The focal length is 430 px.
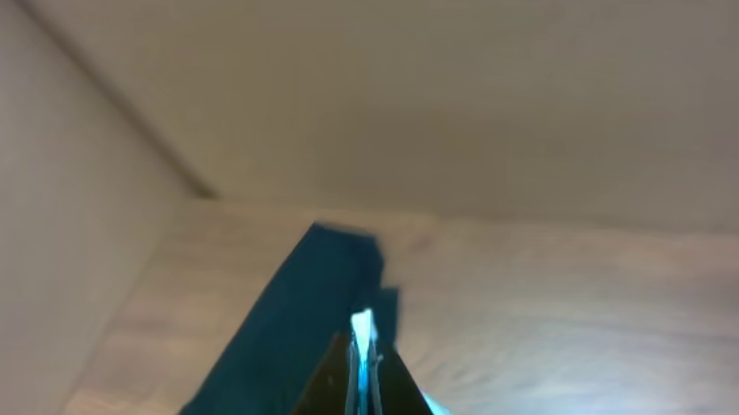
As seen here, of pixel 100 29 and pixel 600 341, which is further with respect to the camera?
pixel 600 341

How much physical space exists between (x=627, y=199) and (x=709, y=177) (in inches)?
3.76

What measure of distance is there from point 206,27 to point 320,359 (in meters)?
0.442

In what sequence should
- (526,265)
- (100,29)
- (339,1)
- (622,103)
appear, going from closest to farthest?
(339,1) < (622,103) < (100,29) < (526,265)

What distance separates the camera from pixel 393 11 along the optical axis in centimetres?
40.8

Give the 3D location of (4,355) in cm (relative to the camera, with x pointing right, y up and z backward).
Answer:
(-48.3, -19.5, -56.1)

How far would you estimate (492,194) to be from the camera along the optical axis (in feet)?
2.116

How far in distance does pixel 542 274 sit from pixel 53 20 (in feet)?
2.387

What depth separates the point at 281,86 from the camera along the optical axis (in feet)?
1.737

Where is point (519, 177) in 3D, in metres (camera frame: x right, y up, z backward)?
(0.210, 0.042, -0.598)

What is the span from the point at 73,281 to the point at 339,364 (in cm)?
72.7

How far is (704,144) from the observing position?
19.05 inches

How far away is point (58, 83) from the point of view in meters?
0.595

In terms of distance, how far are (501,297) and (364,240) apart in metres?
0.230

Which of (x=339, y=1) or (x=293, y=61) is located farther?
(x=293, y=61)

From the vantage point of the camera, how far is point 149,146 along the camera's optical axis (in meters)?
0.757

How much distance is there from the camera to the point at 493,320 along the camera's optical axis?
0.593 metres

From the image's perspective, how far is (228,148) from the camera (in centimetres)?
67.9

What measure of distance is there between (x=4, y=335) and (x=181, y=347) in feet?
0.722

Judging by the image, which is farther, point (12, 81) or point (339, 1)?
point (12, 81)

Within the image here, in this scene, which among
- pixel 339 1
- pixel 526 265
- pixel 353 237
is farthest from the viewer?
pixel 353 237

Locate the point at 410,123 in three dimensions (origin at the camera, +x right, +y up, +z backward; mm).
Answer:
(52, 108, -546)

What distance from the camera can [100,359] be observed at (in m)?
0.670
